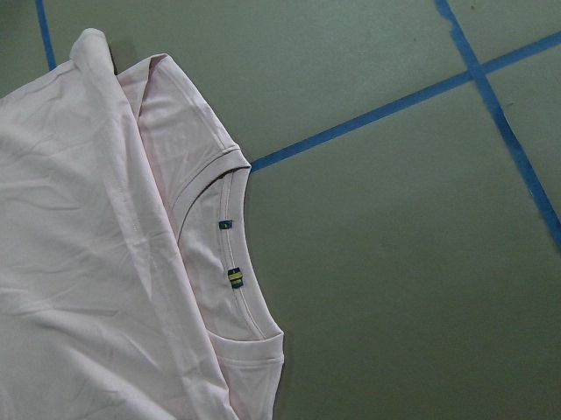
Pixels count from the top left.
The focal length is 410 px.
**Question:** Distance of the spot at pixel (x=415, y=378) from the lens?
**Answer:** 31.7cm

**Question:** How long would a straight line from the spot at pixel (x=202, y=175) to the spot at pixel (x=415, y=378) be?
**Answer:** 25.5cm

**Question:** I'm trying to figure out if the spot at pixel (x=46, y=269) or the spot at pixel (x=504, y=53) is closer to the camera. Which?
**Answer:** The spot at pixel (x=504, y=53)

